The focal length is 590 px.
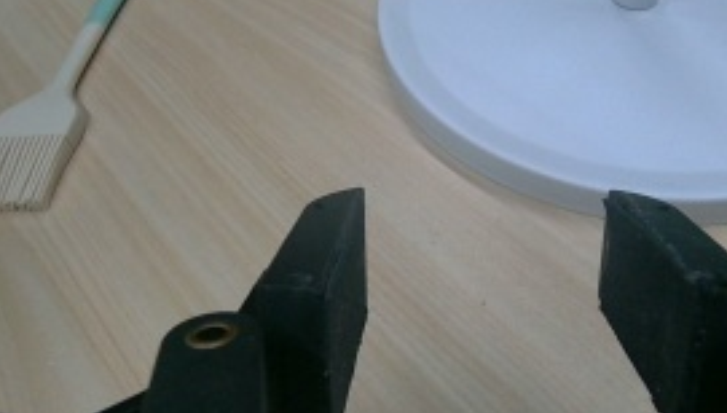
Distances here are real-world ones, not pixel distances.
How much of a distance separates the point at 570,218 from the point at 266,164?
106 millimetres

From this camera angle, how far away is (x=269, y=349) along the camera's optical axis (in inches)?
2.91

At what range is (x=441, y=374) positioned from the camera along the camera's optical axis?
15.7 centimetres

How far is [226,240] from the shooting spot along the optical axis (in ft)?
0.64

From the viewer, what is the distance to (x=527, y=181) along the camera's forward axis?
181mm

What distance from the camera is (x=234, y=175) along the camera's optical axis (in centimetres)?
21.0

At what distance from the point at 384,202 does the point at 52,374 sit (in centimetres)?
10.7

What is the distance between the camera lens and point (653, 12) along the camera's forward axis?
216mm

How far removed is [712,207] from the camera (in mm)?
163

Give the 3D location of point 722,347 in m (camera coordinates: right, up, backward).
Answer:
(0.044, -0.017, -0.067)

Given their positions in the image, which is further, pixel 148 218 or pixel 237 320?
pixel 148 218

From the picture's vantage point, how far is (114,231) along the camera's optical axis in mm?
203

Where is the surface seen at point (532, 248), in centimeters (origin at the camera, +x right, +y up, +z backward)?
(5.2, -1.3, -17.5)

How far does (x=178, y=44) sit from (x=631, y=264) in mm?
225

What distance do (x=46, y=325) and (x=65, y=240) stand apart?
0.102ft

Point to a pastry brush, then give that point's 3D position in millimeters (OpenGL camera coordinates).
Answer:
(71, 89), at (-114, 46, -245)

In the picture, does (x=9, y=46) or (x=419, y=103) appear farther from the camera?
(x=9, y=46)

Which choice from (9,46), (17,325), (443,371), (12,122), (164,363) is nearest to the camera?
(164,363)
